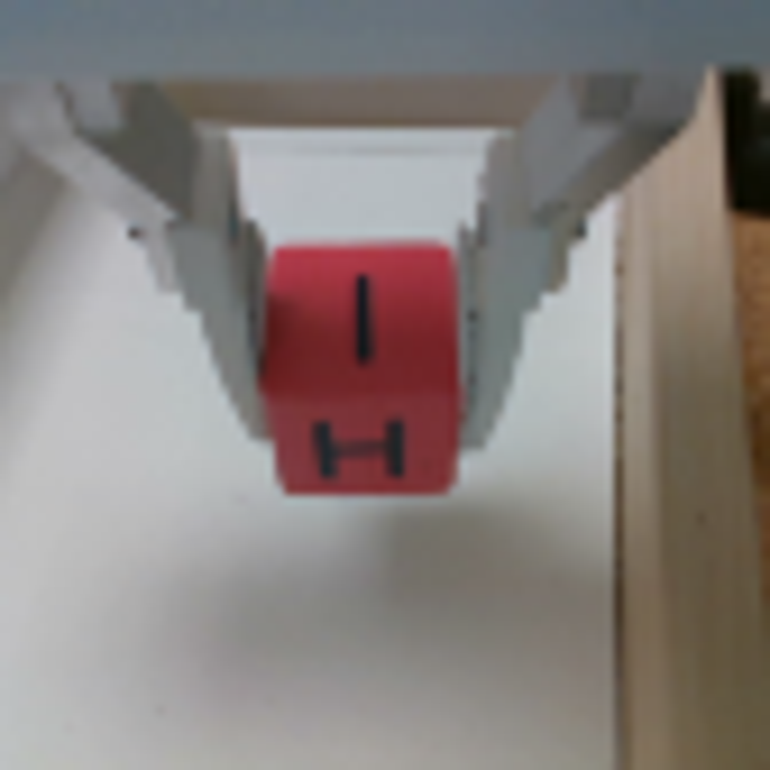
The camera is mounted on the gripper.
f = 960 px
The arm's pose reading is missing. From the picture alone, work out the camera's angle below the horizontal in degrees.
51 degrees
